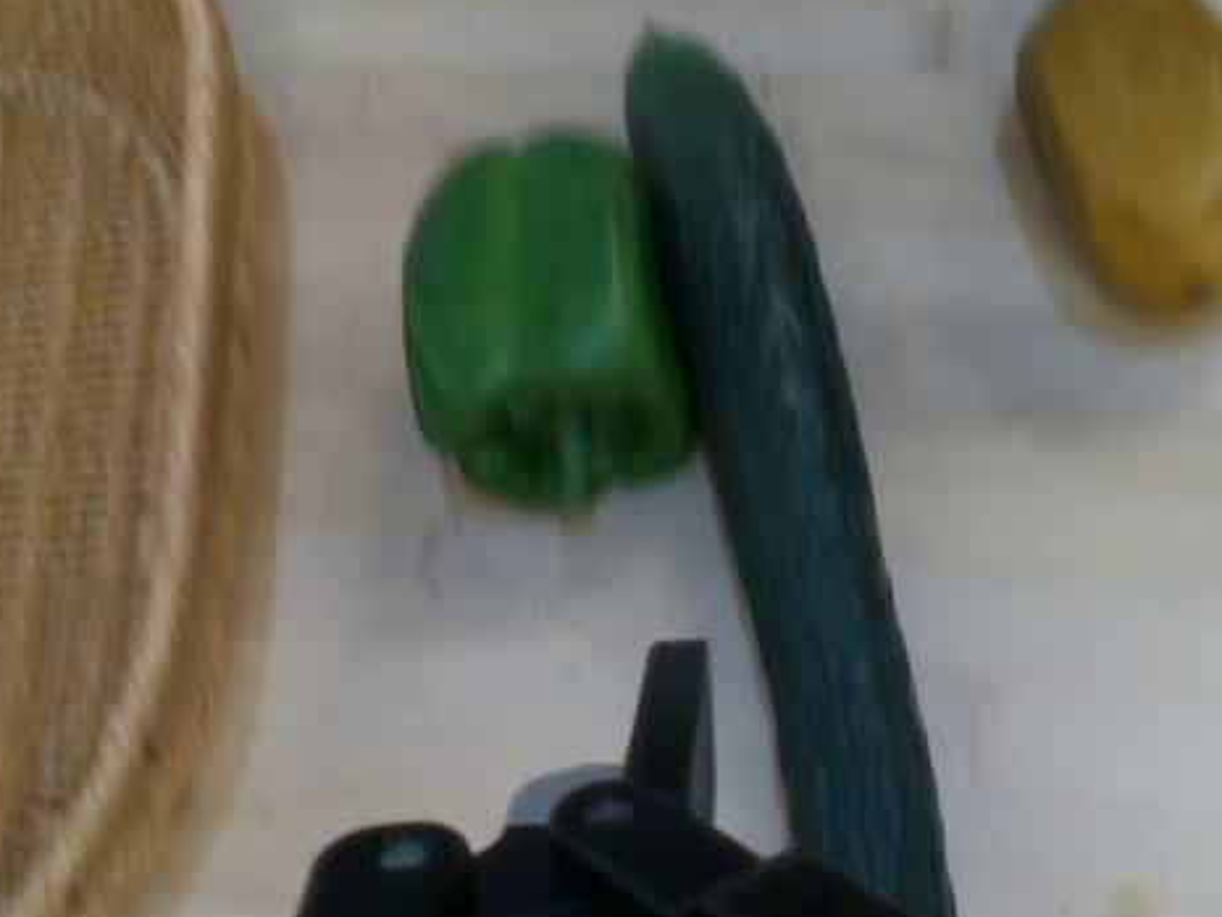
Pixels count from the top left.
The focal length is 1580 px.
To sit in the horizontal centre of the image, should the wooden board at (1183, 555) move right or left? left
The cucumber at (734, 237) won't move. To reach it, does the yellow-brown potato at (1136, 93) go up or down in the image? down
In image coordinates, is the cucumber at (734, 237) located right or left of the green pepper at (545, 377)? right
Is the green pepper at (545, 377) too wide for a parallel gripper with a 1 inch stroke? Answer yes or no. yes
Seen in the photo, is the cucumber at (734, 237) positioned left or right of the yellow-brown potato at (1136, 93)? left
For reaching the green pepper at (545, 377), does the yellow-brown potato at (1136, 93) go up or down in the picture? down
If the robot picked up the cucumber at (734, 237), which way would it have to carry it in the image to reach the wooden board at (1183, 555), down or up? down
